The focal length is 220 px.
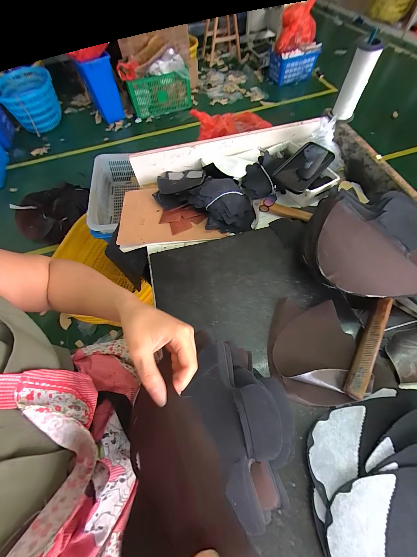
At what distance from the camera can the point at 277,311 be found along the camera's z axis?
39.2 cm

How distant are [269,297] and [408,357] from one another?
0.753 ft

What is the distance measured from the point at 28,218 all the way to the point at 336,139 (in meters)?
1.76

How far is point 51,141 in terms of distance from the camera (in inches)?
80.53

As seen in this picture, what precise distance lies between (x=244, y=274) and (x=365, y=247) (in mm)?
204

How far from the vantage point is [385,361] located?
36.0 cm

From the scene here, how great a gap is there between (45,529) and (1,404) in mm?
110

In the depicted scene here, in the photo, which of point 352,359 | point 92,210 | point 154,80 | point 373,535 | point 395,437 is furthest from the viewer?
point 154,80

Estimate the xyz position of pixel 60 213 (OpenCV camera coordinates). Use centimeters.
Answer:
(-97.7, -42.9, 144.2)

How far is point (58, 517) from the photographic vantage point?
0.625 ft

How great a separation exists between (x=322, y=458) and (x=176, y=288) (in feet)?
1.09

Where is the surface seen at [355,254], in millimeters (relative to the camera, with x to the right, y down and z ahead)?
(234, -39, 350)

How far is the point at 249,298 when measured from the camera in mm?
411

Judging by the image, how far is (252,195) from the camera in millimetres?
520

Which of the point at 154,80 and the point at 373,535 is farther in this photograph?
the point at 154,80

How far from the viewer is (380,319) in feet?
1.18

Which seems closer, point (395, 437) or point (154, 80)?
point (395, 437)

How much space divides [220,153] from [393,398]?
1.907 feet

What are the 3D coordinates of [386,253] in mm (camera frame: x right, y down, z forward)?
(285, -39, 349)

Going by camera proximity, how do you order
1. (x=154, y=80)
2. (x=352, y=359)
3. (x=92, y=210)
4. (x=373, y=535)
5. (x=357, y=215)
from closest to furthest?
(x=373, y=535) → (x=352, y=359) → (x=357, y=215) → (x=92, y=210) → (x=154, y=80)

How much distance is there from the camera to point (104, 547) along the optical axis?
286mm

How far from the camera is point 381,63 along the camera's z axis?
1699 millimetres
